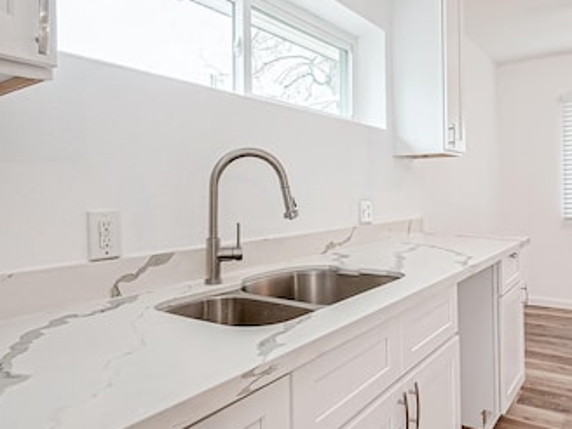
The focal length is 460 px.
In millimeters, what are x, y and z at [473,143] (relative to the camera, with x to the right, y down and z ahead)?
(1645, -618, 3814)

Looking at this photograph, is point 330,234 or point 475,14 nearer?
point 330,234

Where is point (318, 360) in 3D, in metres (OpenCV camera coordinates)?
(0.07, 0.28, 0.89)

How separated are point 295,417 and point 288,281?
2.58 ft

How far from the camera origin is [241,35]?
1824mm

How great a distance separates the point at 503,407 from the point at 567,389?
69 cm

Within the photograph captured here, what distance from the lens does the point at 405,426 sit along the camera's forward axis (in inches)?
48.0

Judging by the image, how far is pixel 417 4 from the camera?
2433mm

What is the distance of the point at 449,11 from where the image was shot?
7.81 ft

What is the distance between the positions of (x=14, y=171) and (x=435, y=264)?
1312 mm

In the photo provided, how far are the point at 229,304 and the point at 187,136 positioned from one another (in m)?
0.53

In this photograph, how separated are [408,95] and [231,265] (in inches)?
59.9

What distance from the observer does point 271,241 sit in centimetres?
173

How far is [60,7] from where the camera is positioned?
132 centimetres

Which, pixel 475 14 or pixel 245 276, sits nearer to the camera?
pixel 245 276

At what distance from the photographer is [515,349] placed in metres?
2.31

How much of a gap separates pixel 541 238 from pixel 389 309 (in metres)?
3.77

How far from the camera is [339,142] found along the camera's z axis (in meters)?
2.11

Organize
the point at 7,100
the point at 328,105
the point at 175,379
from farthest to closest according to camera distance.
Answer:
the point at 328,105 > the point at 7,100 > the point at 175,379

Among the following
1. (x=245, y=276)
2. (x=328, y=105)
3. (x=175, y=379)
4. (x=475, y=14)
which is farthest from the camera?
(x=475, y=14)

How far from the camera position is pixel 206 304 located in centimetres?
128

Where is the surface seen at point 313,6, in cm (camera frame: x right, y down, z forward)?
(14, -98, 211)

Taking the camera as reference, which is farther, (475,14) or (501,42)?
(501,42)
